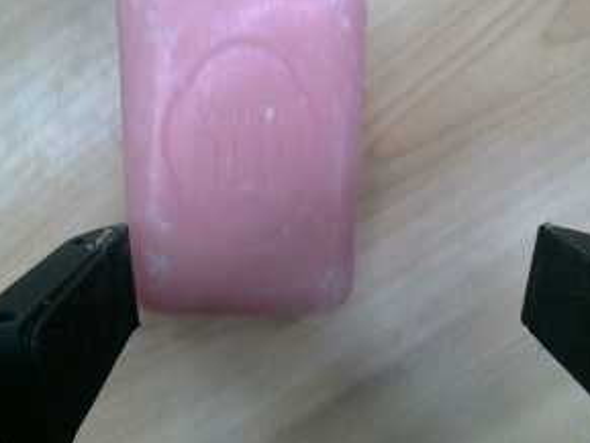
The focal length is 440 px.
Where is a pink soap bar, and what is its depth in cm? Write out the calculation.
Pixel: (243, 60)
Opposite edges: (125, 153), (360, 153)
Span in pixels = 360 − 125 = 235 px
True span ≈ 5.0 cm
Distance from the camera = focal length × true span / span in pixels = 440 × 5.0 / 235 = 9.4 cm
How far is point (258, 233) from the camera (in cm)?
9.6
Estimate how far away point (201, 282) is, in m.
0.098
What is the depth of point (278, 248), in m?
0.097
